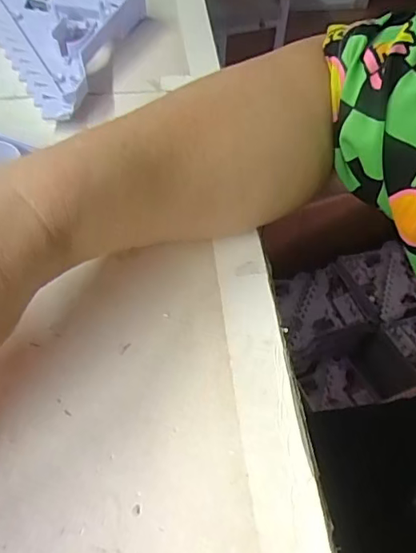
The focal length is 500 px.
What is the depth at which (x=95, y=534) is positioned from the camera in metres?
0.183

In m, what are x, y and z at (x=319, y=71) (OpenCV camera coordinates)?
(0.061, -0.112, 0.278)

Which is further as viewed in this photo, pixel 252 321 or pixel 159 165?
pixel 252 321

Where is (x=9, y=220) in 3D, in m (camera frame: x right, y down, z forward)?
(-0.073, -0.020, 0.184)

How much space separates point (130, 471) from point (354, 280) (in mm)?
833

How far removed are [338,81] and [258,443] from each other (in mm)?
188

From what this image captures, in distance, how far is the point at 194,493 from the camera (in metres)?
0.194

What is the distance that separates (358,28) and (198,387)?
20.3 centimetres

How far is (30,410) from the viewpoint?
0.212 m

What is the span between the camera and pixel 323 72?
27.8 cm

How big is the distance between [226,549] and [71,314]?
12.5cm

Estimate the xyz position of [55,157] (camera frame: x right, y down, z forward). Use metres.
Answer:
(-0.063, -0.049, 0.206)

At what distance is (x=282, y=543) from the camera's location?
0.604 ft

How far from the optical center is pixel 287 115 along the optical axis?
10.49 inches

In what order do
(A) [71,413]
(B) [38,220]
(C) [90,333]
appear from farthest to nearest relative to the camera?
1. (C) [90,333]
2. (A) [71,413]
3. (B) [38,220]

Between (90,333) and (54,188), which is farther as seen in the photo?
(90,333)

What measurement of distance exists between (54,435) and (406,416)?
1.089 feet

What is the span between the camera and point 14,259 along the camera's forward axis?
18.0 centimetres

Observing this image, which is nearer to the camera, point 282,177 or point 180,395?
point 180,395

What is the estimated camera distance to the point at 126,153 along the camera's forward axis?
0.217m

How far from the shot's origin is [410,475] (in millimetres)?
424

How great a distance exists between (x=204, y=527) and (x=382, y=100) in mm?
213

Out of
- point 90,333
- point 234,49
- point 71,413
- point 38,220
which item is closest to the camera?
point 38,220
